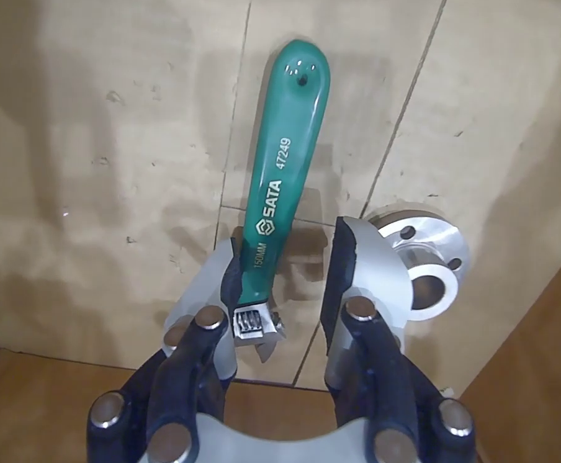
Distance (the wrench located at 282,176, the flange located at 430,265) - 6.9 centimetres
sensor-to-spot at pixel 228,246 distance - 11.6 centimetres
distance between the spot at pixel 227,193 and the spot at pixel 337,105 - 5.5 centimetres
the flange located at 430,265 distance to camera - 11.6 centimetres
